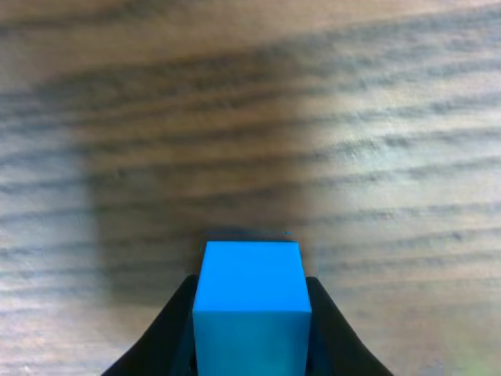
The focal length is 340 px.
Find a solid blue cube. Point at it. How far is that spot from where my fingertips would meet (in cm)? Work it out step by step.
Where the fingertips would meet: at (251, 296), depth ≈ 9.9 cm
Solid blue cube: at (253, 308), depth ≈ 7.3 cm
Ahead = object depth - fingertip depth = 7.3 - 9.9 = -2.6 cm
Right of the fingertips ≈ 0.0 cm
Down from the fingertips ≈ -0.5 cm
Straight-line distance = √(ahead² + right² + down²) = √((-2.6)² + 0.0² + (-0.5)²) = 2.6 cm
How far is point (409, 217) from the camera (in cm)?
9.4
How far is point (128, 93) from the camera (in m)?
0.08
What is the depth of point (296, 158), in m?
0.09
